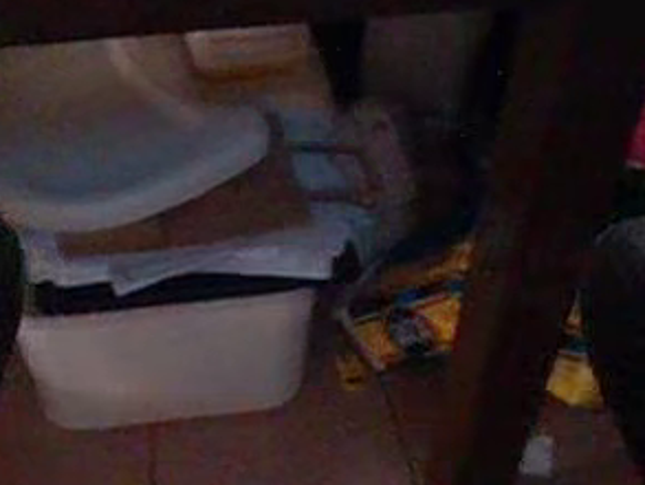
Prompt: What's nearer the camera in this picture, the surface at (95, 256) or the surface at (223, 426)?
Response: the surface at (95, 256)

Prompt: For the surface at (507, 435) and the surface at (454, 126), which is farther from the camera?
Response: the surface at (454, 126)

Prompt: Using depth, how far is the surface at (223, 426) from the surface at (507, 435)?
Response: 34.0 cm

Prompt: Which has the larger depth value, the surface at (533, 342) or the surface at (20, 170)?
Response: the surface at (20, 170)

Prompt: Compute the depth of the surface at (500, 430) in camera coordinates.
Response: 75.8 cm

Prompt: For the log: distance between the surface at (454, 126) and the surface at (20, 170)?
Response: 50.5 cm

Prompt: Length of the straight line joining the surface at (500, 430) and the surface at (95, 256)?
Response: 38.5 cm

